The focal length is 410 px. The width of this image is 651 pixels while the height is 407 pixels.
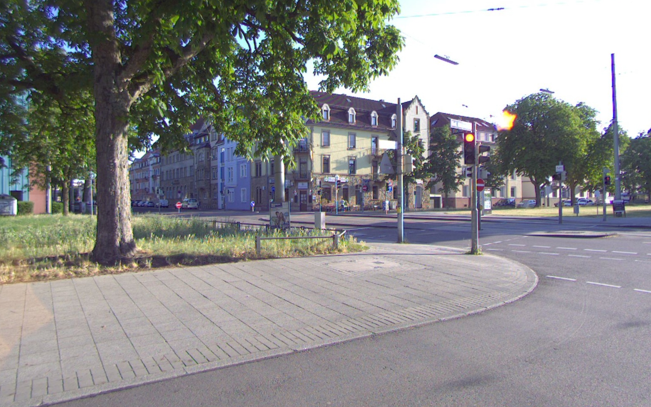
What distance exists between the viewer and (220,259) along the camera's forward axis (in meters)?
8.15

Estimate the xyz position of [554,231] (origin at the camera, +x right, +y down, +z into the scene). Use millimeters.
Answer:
(8512, 991, 16049)

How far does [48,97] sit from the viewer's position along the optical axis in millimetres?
10744

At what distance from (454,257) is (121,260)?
23.1 feet

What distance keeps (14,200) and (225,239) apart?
29.2 meters

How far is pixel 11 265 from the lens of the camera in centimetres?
659

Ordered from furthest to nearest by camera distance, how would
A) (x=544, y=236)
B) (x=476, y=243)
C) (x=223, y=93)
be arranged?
1. (x=544, y=236)
2. (x=476, y=243)
3. (x=223, y=93)

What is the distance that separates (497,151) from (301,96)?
59.7 metres

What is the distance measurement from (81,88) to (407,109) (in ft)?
198

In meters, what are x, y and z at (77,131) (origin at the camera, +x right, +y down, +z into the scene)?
(-7.64, -2.13, 12.27)

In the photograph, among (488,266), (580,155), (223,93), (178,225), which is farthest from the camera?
(580,155)

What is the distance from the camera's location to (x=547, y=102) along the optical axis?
193 feet

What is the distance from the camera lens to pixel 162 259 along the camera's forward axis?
7665 mm

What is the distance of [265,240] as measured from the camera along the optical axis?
10652 mm

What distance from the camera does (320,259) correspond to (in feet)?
27.5

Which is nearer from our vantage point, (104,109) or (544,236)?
(104,109)

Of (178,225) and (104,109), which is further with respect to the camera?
(178,225)

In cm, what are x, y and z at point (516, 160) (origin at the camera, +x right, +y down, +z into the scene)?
(2689, -588, 6015)

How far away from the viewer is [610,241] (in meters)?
13.4

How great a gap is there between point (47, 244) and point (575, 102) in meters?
73.9

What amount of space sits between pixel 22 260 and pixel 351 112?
5521 cm

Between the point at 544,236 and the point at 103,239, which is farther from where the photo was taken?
the point at 544,236

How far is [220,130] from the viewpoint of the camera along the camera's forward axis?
12.6 meters
